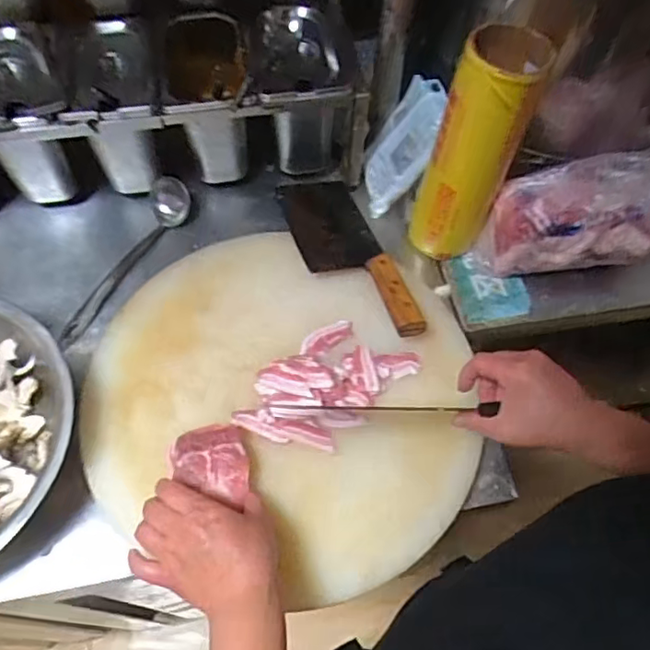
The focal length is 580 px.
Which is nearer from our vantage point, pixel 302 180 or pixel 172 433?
pixel 172 433

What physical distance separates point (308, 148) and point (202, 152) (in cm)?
13.7

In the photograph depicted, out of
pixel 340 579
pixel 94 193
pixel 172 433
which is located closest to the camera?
pixel 340 579

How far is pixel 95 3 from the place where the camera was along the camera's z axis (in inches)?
27.68

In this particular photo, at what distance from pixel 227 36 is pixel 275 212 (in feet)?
0.75

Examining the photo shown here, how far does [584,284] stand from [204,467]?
0.52 metres

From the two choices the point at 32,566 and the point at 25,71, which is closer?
the point at 32,566

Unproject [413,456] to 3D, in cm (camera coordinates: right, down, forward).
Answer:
(8.8, 13.0, 57.9)

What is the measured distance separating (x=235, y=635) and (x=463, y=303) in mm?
460

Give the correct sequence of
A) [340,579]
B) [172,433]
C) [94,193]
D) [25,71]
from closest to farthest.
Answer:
[340,579]
[172,433]
[25,71]
[94,193]

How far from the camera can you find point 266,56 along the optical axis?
71.3cm

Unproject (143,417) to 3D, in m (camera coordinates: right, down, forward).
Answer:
(-0.190, 0.097, 0.610)

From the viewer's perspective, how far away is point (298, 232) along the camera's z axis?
720 millimetres

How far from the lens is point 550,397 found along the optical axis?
478 mm

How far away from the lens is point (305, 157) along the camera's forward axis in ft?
2.54

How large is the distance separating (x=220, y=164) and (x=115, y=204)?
5.98 inches

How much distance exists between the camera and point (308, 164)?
2.590ft

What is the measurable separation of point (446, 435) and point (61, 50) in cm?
62.9

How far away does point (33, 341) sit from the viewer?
601 millimetres

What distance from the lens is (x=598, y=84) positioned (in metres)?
0.70

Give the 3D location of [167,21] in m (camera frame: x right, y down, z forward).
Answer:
(-0.203, -0.390, 0.750)

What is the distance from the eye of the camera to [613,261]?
2.359ft
